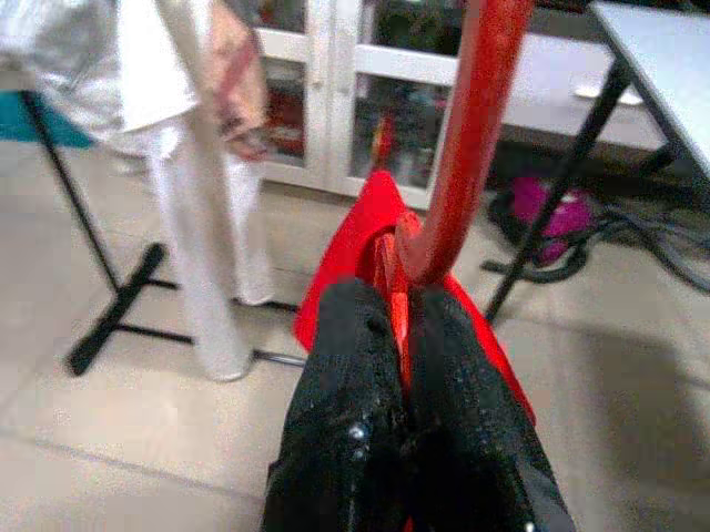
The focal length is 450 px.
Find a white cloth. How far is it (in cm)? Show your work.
Position in the image: (205, 187)
Endpoints: (158, 196), (259, 164)
Span in pixels = sqrt((259 - 158)**2 + (196 - 164)**2) = 106 px
Actual span ~ 13.9 cm
Depth = focal length * actual span / span in pixels = 450 * 13.9 / 106 = 59.0 cm
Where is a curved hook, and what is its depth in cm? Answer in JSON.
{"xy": [467, 157], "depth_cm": 5.4}
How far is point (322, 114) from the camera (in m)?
1.212
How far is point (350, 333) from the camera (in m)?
0.069
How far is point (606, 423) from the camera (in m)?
0.924
